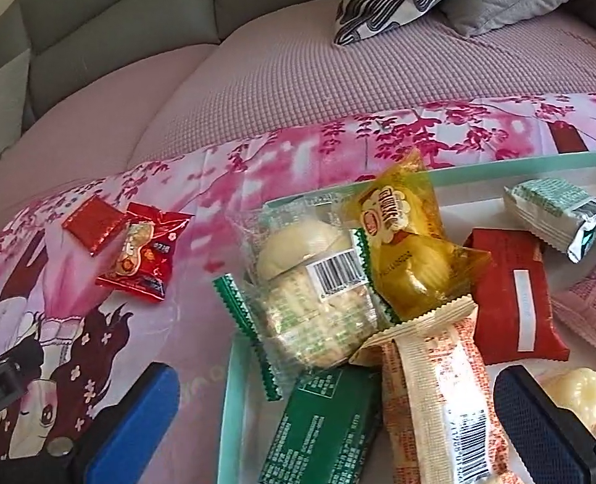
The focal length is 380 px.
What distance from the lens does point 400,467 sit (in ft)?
0.432

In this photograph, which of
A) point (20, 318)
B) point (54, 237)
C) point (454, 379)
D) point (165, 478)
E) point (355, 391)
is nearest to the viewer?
point (454, 379)

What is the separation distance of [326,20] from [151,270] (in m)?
0.515

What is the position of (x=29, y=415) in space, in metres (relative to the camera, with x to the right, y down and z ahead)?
(-0.247, 0.151, 0.252)

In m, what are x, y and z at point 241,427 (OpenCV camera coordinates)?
(-0.032, 0.099, 0.185)

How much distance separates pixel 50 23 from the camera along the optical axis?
0.935m

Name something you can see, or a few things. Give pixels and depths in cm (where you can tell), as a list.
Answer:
- cream-and-orange packet [444, 418]: 13.1 cm
- green packet [321, 443]: 15.4 cm
- white-and-green packet [555, 215]: 16.7 cm
- yellow packet [407, 252]: 18.1 cm
- clear-wrapped pale bun [302, 252]
- shallow mint-edged cardboard tray [228, 437]: 17.3 cm

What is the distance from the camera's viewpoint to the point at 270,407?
0.657ft

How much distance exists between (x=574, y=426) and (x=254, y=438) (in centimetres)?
16.7

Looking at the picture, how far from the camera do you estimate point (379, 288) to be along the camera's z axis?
0.599 feet

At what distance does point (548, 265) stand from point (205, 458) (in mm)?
237

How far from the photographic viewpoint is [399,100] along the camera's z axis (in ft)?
1.216

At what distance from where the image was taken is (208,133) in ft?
1.521

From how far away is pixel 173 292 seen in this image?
285 mm

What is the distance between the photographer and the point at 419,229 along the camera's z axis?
0.638ft

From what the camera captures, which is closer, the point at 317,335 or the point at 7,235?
the point at 317,335

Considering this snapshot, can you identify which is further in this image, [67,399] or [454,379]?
[67,399]

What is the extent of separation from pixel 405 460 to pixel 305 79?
0.423 meters
